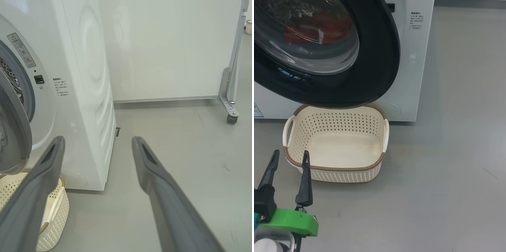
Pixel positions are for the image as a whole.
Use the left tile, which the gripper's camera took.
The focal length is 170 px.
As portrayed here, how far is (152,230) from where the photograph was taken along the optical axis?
51.2 cm

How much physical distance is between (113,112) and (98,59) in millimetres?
317

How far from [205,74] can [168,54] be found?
0.217 metres

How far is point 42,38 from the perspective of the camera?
1.128 ft

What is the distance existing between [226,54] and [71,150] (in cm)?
85.8

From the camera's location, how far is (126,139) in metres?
0.888

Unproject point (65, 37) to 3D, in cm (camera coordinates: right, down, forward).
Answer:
(-12.7, -18.6, 35.7)

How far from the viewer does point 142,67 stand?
959 millimetres

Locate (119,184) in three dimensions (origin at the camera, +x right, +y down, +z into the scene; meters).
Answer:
(-0.024, 0.227, 0.660)

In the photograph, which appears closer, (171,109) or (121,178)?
(121,178)

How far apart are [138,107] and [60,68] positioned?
2.637 feet

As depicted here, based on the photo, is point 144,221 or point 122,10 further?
point 122,10

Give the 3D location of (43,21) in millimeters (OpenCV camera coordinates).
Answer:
(-162, -208, 328)

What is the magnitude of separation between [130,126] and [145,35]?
44.9cm

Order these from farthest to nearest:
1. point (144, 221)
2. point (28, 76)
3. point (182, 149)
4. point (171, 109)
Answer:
point (171, 109) → point (182, 149) → point (144, 221) → point (28, 76)

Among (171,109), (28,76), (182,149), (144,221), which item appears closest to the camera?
(28,76)

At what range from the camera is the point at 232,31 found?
0.871 m

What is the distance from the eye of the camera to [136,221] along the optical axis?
1.760ft

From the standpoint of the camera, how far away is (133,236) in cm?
49.8

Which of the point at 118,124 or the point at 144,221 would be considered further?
the point at 118,124

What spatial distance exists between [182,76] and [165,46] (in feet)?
0.588

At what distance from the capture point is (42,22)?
0.329 m

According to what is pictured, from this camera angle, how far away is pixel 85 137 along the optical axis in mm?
473
